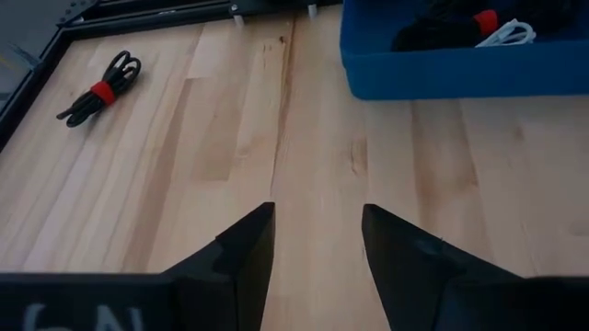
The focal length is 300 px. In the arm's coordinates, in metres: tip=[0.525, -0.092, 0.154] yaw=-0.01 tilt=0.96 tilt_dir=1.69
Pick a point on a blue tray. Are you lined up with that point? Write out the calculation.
Blue tray: pixel (540, 68)
Going straight down, the gripper lands at: (346, 298)
Gap right in the picture: about 0.183 m
Gap up in the picture: about 0.164 m
Picture right, in the arm's axes = (cos(yaw), sin(yaw)) = (cos(-0.01), sin(-0.01)) = (1.000, -0.010)
Picture up, in the arm's axes = (-sin(yaw), cos(yaw)) = (0.010, 1.000)
Move = gap right * picture right + gap up * picture up = 0.183 * (1.000, -0.010) + 0.164 * (0.010, 1.000) = (0.185, 0.162) m
Goal = tip + move = (0.525, -0.092) + (0.185, 0.162) = (0.710, 0.070) m
Length of the move = sqrt(0.185^2 + 0.162^2) = 0.246 m
Lined up (within 0.02 m)? 0.246 >= 0.02, so no
